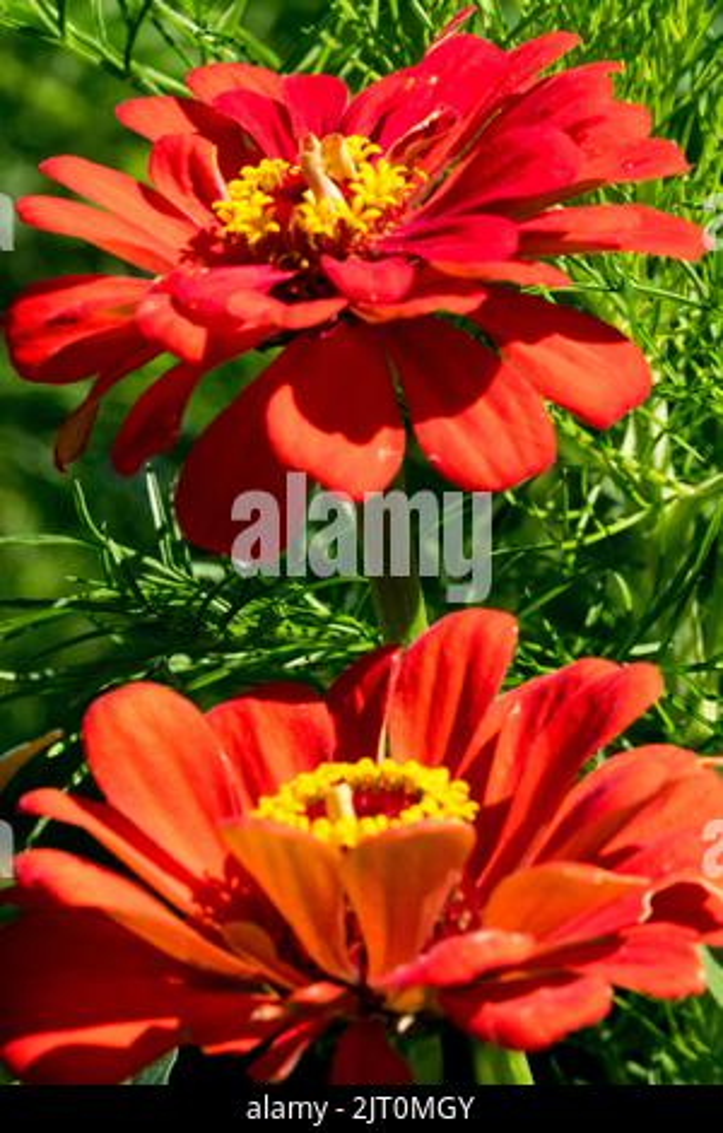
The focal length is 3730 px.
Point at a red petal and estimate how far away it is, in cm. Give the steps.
Position in the image: (121, 907)
Edge pixels: (20, 856), (251, 975)
Span in pixels = √((251 - 20)² + (975 - 856)²) = 260 px
True span ≈ 2.8 cm
Depth = focal length · true span / span in pixels = 3730 · 2.8 / 260 = 40.2 cm
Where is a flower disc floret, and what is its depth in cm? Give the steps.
Position in the image: (367, 799)
Edge pixels: (256, 808), (468, 794)
Span in pixels = √((468 - 256)² + (808 - 794)²) = 212 px
True span ≈ 2.5 cm
Depth = focal length · true span / span in pixels = 3730 · 2.5 / 212 = 44.0 cm
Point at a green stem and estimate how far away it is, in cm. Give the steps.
Position in the image: (398, 589)
Edge pixels: (396, 478), (403, 644)
Span in pixels = √((403 - 396)² + (644 - 478)²) = 166 px
True span ≈ 2.1 cm
Depth = focal length · true span / span in pixels = 3730 · 2.1 / 166 = 47.2 cm
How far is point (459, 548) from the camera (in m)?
0.571
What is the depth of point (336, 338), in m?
0.455
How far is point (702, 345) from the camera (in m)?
0.536
